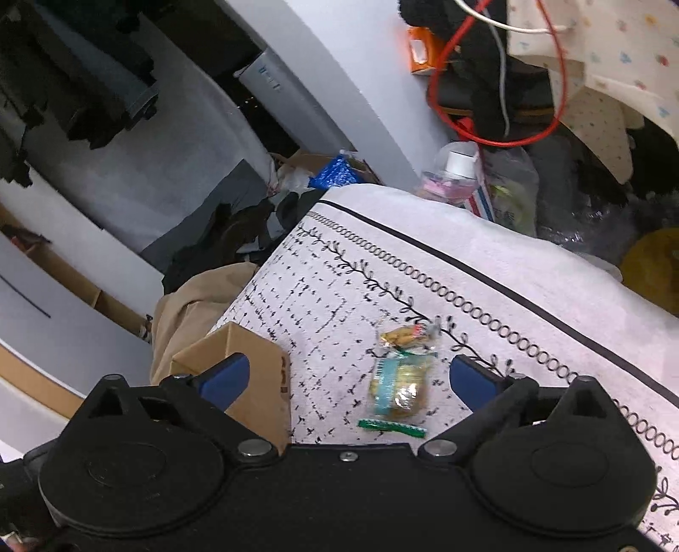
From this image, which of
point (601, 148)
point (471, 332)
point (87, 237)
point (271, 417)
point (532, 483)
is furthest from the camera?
point (87, 237)

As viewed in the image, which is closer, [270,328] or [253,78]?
[270,328]

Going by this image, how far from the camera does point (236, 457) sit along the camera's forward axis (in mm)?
52

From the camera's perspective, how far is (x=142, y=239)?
1.621m

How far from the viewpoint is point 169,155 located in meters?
1.531

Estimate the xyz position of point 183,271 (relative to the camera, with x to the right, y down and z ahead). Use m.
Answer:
(-0.847, -0.046, 1.485)

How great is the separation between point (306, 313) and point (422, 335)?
181 millimetres

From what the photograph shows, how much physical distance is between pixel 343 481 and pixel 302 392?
306mm

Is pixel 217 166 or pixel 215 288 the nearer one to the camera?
pixel 215 288

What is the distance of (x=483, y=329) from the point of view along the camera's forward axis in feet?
0.822

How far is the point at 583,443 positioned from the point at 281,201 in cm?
154.7

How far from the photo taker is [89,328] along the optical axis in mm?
1083

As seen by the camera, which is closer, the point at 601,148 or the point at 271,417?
the point at 271,417

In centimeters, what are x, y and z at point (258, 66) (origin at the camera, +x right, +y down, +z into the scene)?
(-35.9, -86.3, 103.6)

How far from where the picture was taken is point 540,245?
0.257 meters

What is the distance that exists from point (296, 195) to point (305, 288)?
1226mm

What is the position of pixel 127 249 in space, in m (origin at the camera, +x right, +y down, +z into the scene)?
(-1.244, -0.173, 1.478)

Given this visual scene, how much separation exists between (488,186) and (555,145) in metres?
0.206

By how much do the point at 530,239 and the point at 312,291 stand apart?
27.9 centimetres

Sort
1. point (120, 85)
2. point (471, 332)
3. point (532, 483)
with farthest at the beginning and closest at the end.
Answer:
point (120, 85) → point (471, 332) → point (532, 483)

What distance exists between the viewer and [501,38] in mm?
362

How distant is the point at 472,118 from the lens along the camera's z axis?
575mm

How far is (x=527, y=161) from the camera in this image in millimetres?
560
